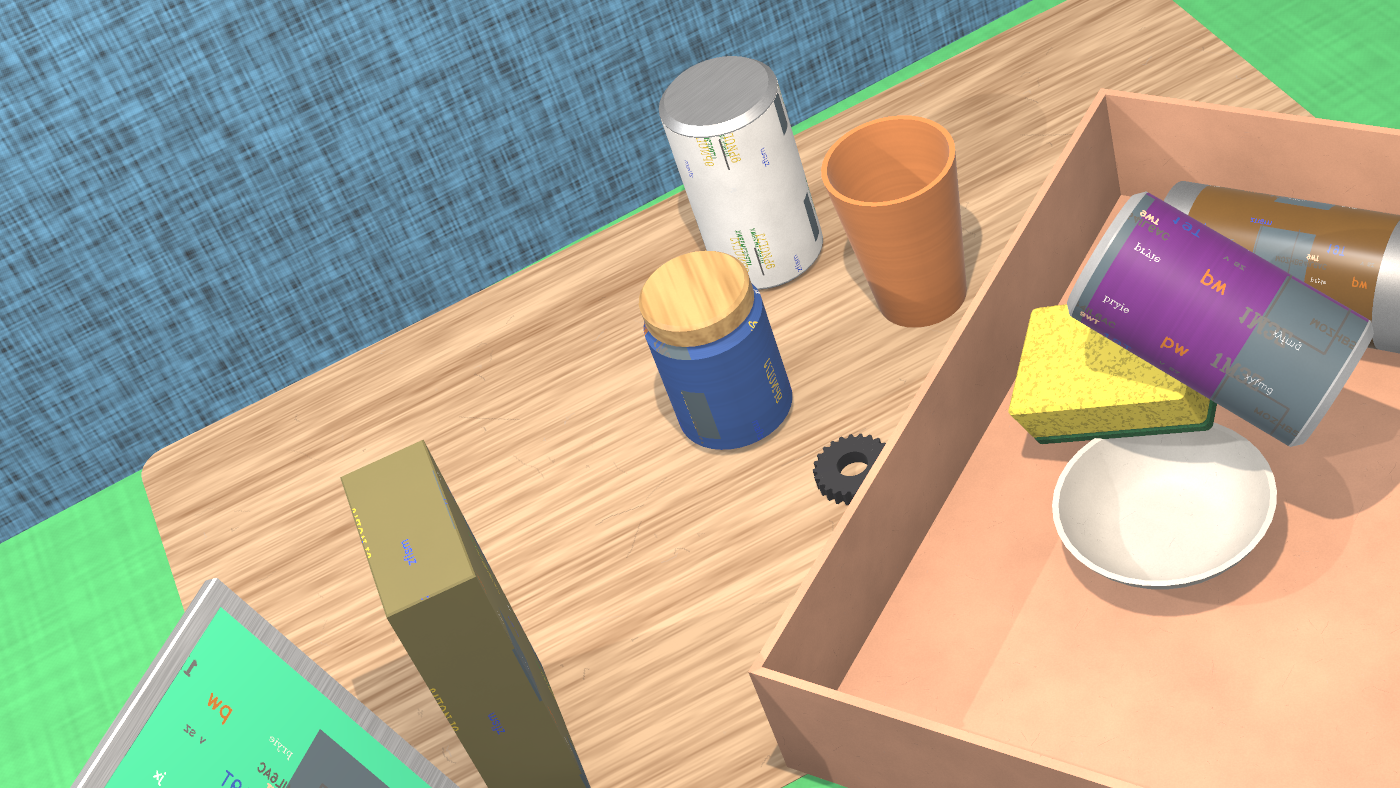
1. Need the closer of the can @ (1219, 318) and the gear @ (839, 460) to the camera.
the can
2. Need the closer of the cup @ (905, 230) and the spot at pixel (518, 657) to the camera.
the spot at pixel (518, 657)
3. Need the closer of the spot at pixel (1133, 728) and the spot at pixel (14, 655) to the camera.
the spot at pixel (1133, 728)
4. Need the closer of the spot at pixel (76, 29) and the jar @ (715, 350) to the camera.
the jar @ (715, 350)
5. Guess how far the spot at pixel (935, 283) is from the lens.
roughly 1.108 m
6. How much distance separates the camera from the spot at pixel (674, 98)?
roughly 1.126 m
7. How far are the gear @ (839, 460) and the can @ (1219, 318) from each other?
roughly 0.233 m
